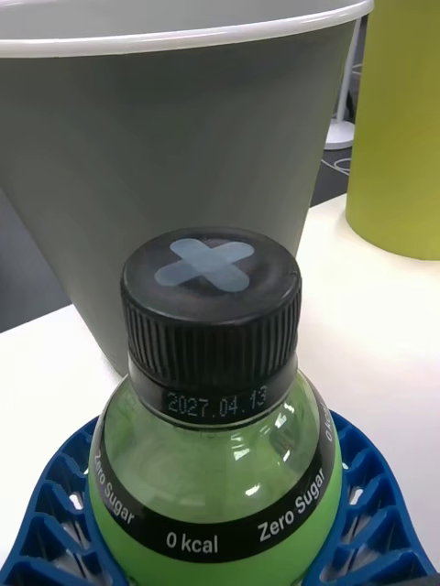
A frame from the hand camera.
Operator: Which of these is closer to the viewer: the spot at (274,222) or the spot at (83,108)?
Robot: The spot at (83,108).
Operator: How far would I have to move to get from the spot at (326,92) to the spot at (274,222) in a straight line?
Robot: 6.1 centimeters.
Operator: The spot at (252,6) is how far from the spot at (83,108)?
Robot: 18.6 centimeters.
